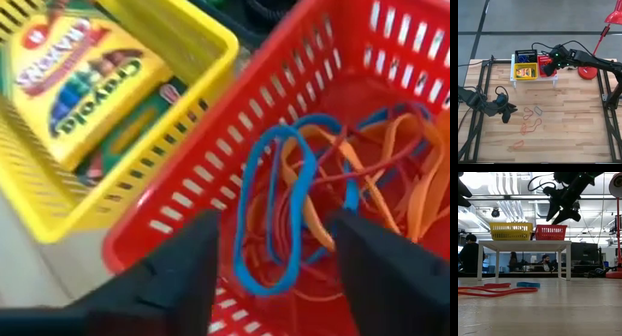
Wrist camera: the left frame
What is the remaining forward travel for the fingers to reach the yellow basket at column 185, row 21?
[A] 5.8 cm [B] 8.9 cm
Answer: [B] 8.9 cm
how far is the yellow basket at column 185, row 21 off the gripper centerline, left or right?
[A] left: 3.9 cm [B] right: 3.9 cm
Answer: [A] left: 3.9 cm
